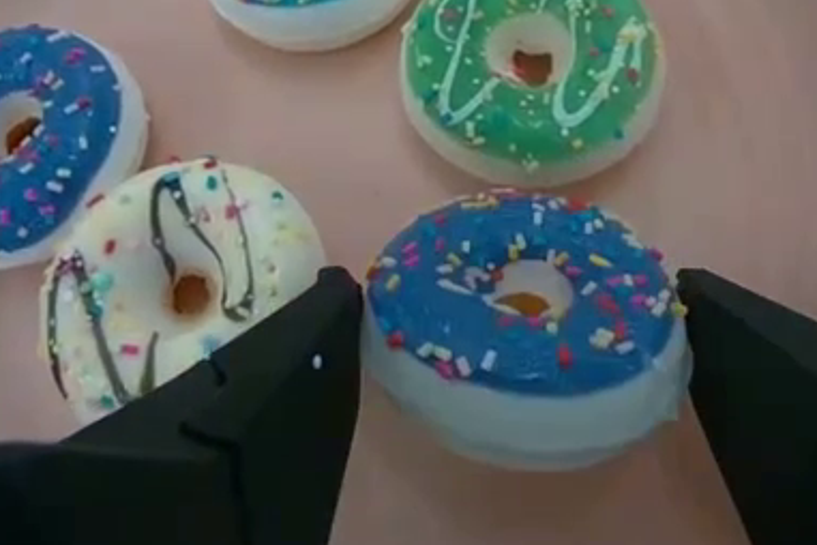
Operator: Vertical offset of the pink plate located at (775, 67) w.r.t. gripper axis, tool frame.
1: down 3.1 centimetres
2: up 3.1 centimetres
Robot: 2
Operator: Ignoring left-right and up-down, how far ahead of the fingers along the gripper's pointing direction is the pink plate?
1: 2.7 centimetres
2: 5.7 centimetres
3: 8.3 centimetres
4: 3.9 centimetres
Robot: 1
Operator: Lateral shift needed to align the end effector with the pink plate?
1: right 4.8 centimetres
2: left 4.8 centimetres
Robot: 1
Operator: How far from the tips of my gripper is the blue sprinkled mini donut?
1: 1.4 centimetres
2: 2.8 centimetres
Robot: 1
